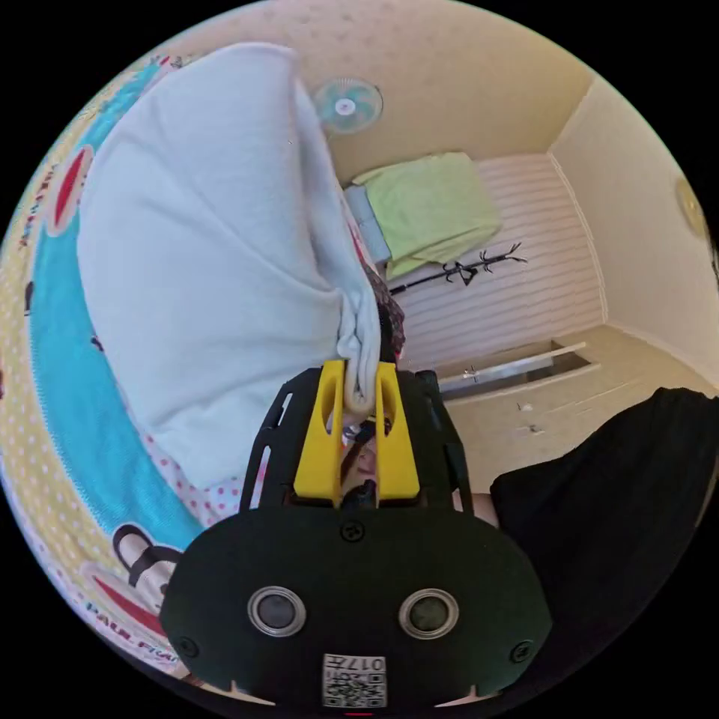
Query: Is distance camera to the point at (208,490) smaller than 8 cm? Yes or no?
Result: no
